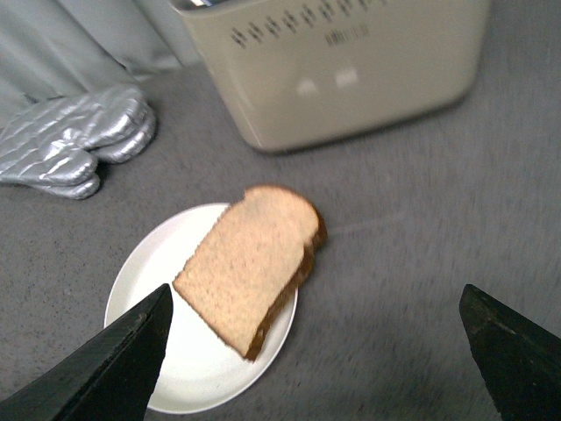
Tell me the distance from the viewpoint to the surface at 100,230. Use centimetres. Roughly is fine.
41 centimetres
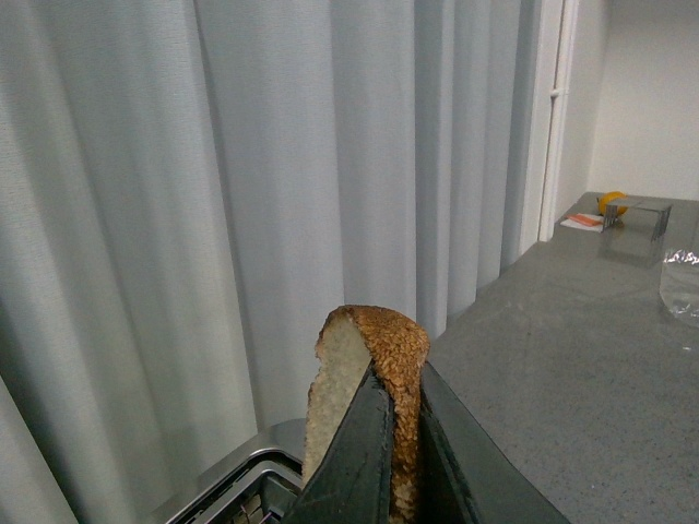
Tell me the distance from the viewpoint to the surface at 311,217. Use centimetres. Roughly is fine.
43 centimetres
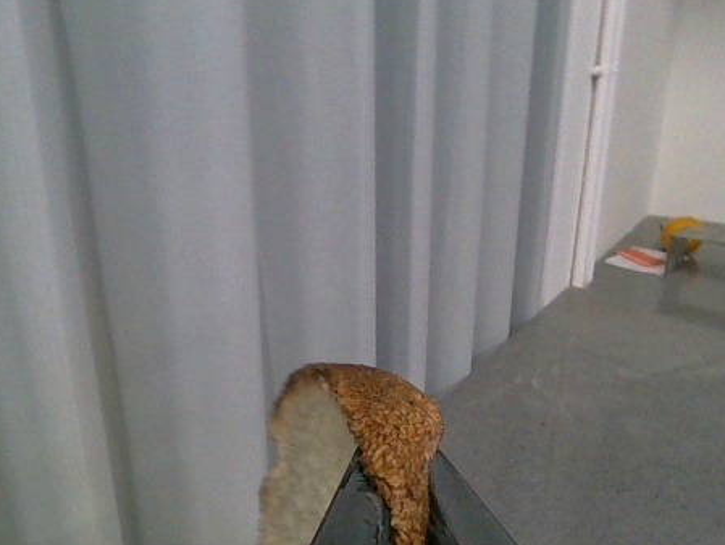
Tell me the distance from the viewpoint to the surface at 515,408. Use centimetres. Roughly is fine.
71 centimetres
